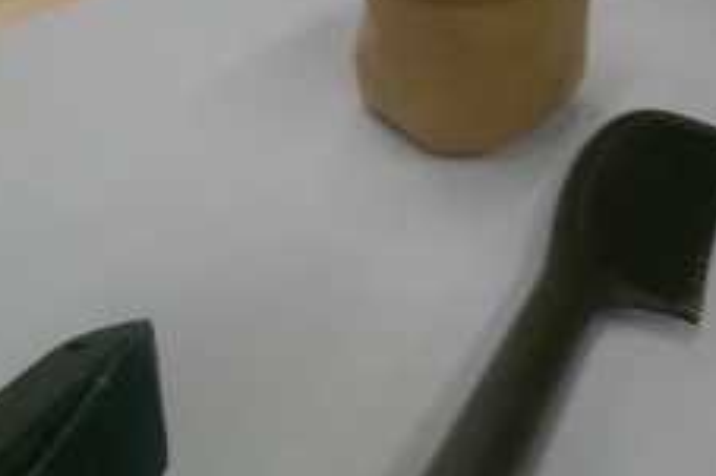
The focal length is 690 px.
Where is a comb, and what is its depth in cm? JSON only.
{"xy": [547, 354], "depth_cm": 17.6}
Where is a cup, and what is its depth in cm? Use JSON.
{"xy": [471, 36], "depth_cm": 20.9}
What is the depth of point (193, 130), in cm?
25.4
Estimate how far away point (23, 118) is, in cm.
25.7
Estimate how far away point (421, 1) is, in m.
0.204
